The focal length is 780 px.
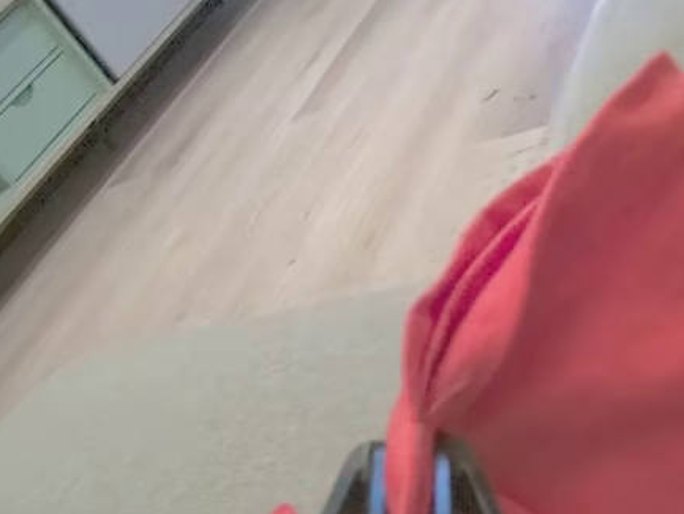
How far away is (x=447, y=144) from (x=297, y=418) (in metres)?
1.058

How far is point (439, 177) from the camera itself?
130.4 cm

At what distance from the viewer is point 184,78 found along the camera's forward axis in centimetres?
272.7

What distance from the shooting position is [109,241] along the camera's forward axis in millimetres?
1994

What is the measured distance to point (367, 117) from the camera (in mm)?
1651

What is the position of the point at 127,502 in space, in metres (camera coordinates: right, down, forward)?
(-0.110, 0.125, 0.391)

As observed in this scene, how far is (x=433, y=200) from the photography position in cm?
126.1

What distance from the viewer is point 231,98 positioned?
2.284 metres

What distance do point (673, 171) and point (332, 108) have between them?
1688 millimetres

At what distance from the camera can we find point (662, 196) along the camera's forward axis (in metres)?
0.134

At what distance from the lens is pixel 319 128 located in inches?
69.02

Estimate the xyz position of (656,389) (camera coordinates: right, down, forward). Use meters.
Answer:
(0.049, 0.020, 0.117)

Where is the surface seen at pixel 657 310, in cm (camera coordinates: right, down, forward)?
(5.2, 0.9, 12.6)

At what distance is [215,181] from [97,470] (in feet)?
4.871

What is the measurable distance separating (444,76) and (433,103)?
0.281 feet

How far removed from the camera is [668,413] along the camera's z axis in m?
0.116

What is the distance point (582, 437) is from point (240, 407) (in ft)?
1.001

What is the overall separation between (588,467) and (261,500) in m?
0.238
